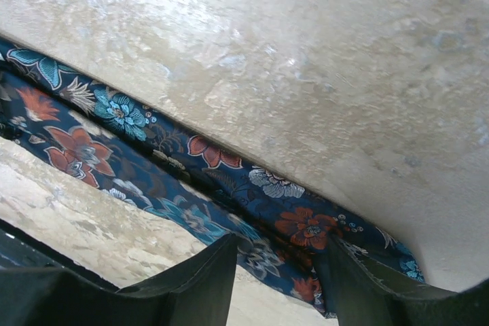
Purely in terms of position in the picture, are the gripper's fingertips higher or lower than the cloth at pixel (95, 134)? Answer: lower
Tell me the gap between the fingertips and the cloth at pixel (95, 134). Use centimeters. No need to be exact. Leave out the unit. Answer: 11
